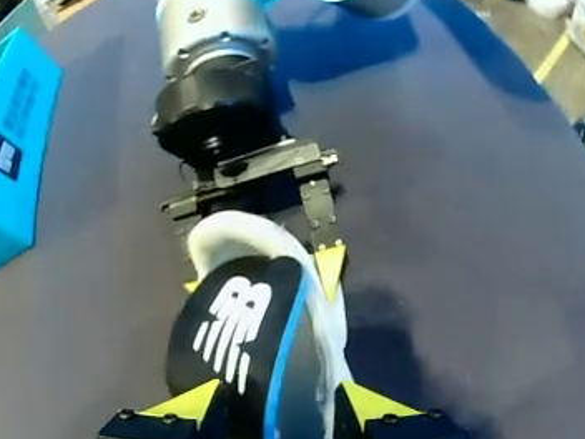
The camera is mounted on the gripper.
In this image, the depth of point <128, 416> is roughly 8 centimetres.
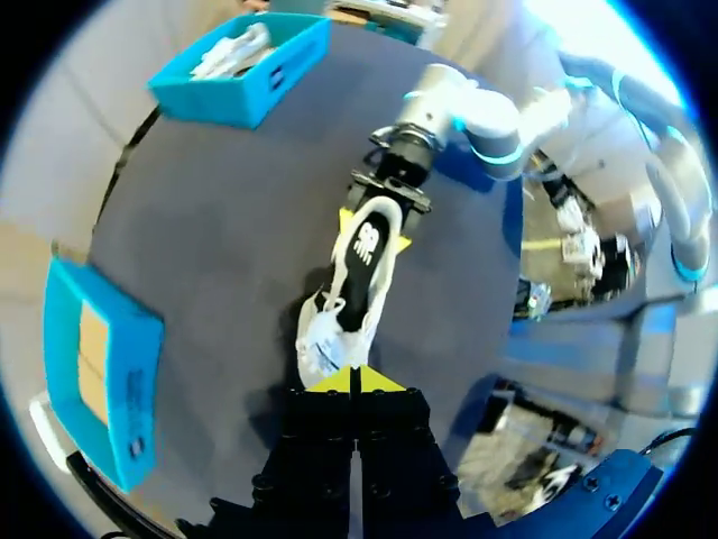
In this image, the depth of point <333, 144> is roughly 41 centimetres.
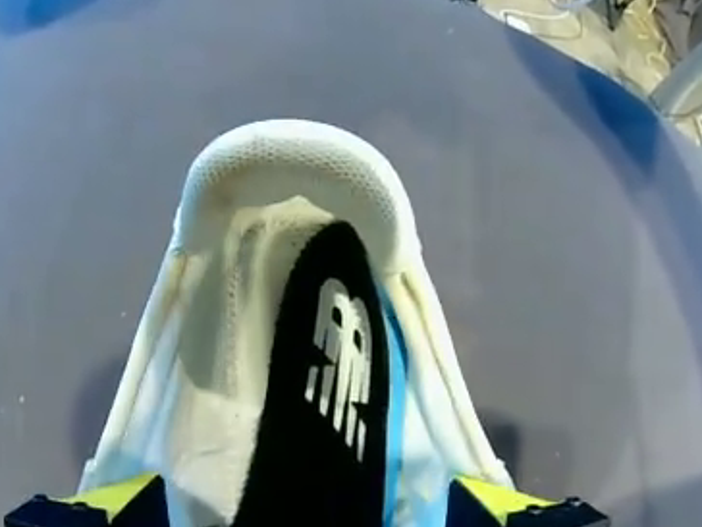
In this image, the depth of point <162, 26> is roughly 21 centimetres.
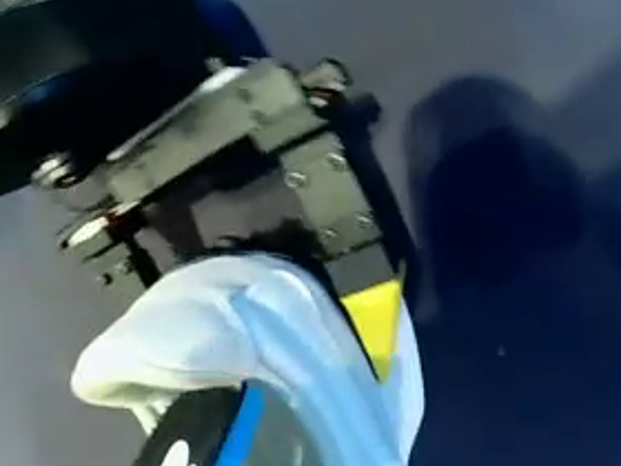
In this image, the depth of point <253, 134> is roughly 14 centimetres.
